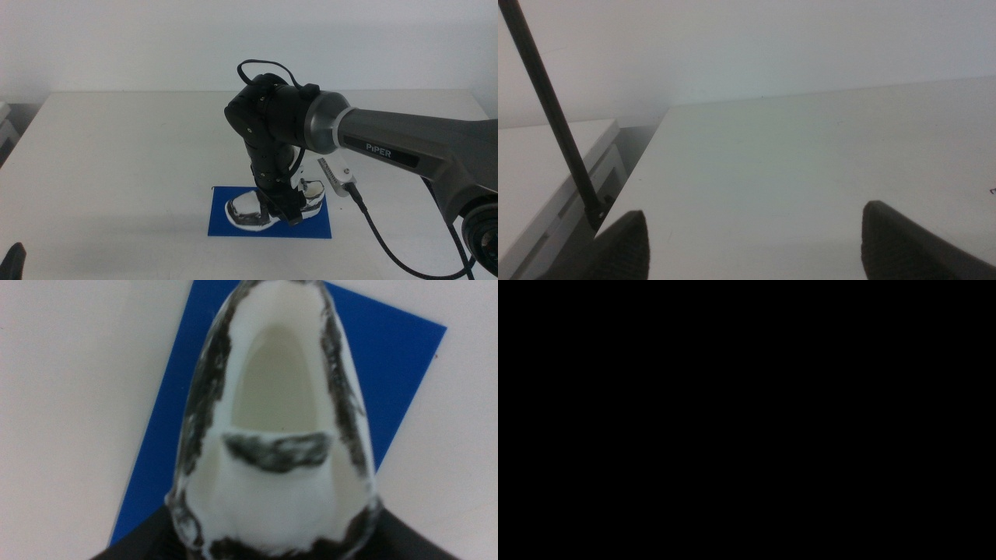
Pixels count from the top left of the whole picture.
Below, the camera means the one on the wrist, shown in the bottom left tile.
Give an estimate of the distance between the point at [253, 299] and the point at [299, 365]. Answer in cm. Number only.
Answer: 3.1
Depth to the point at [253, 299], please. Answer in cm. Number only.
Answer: 13.4
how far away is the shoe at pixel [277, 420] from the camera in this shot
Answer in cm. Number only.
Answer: 12.6
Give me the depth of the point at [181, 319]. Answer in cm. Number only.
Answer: 15.8
